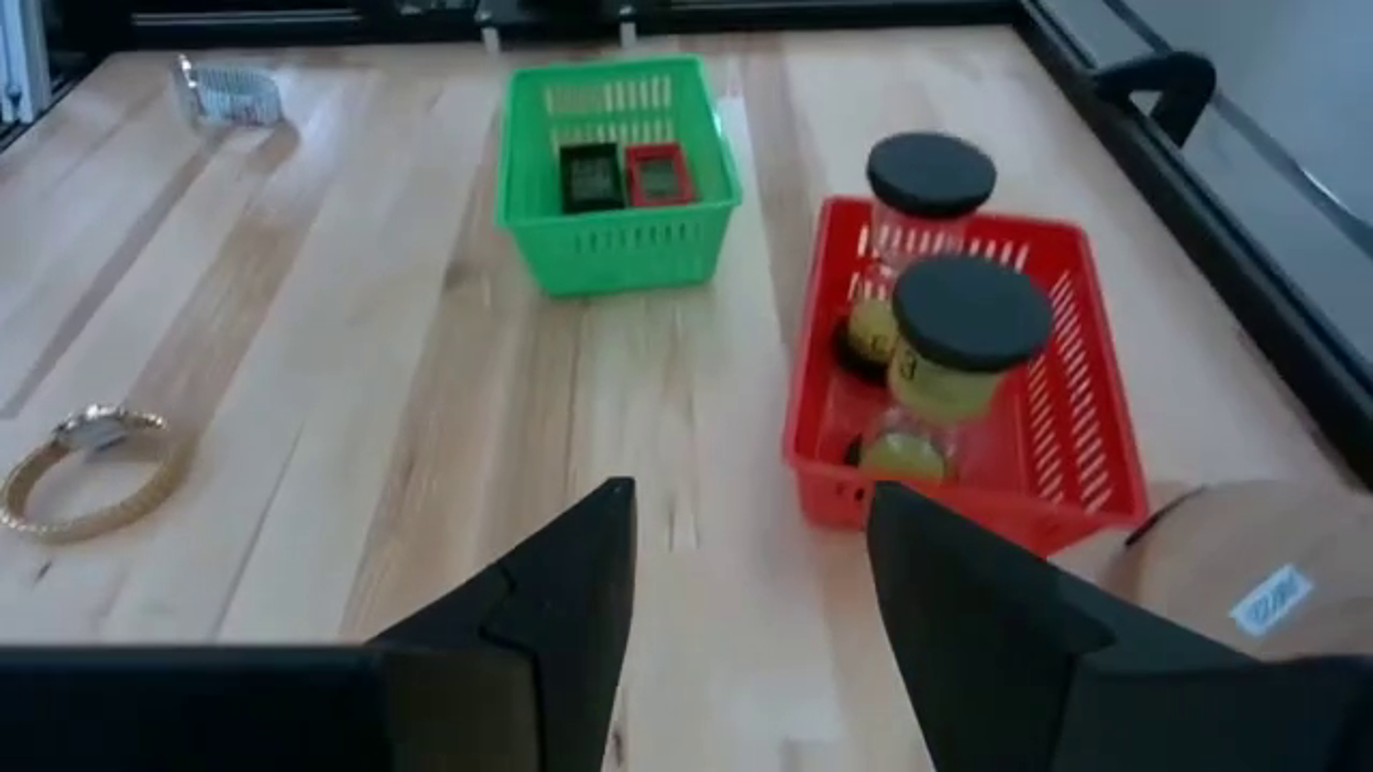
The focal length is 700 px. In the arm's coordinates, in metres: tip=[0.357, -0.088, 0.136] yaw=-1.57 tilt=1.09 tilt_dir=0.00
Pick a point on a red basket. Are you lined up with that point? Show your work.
Red basket: at (1052, 479)
Where the gripper would land if lowered straight down: (722, 763)
Offset right in the image: about 0.128 m
Offset up in the image: about 0.094 m
Image right, in the arm's axes = (cos(yaw), sin(yaw)) = (cos(-1.57), sin(-1.57)) = (0.001, -1.000)
Image up, in the arm's axes = (-sin(yaw), cos(yaw)) = (1.000, 0.001)
Move = offset right * image right + offset up * image up = 0.128 * (0.001, -1.000) + 0.094 * (1.000, 0.001) = (0.094, -0.128) m
New position = tip + move = (0.357, -0.088) + (0.094, -0.128) = (0.451, -0.216) m
Length of the move = sqrt(0.094^2 + (-0.128)^2) = 0.159 m
Lined up (within 0.02 m)? 0.159 >= 0.02, so no
